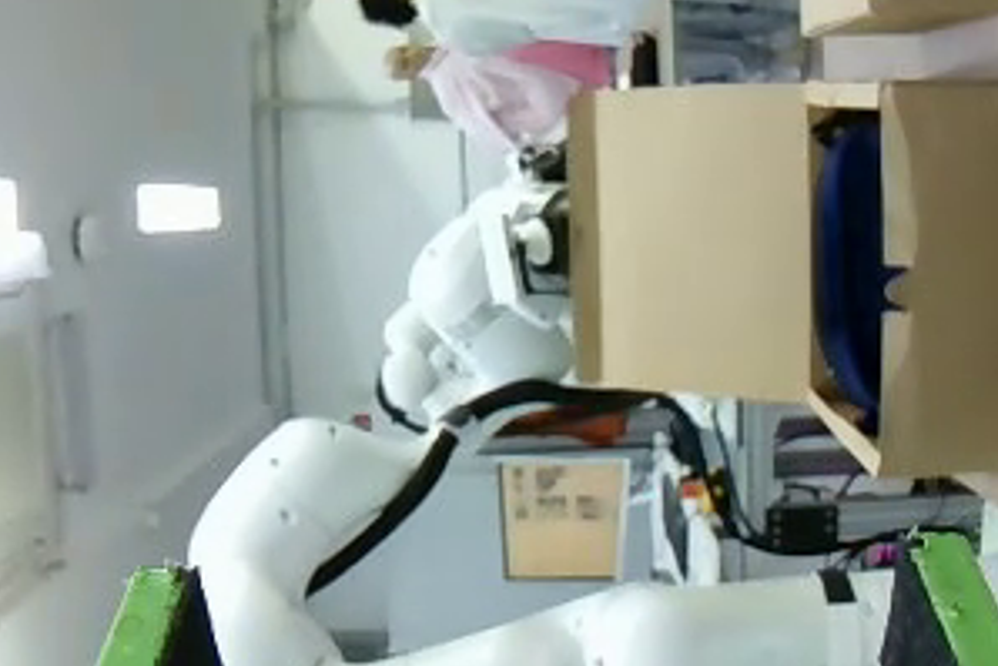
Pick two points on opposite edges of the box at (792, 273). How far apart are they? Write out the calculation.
True size ≈ 24.4 cm
Opposite edges: (792, 88), (792, 399)
Size in pixels = 399 − 88 = 311 px
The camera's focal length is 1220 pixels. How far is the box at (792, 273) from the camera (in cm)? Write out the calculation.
Distance = focal length × true size / size in pixels = 1220 × 24.4 / 311 = 95.7 cm
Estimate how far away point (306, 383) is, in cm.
600.8
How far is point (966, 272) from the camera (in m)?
0.69
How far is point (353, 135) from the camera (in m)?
5.98
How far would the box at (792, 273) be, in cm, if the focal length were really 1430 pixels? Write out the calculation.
Distance = focal length × true size / size in pixels = 1430 × 24.4 / 311 = 112.2 cm
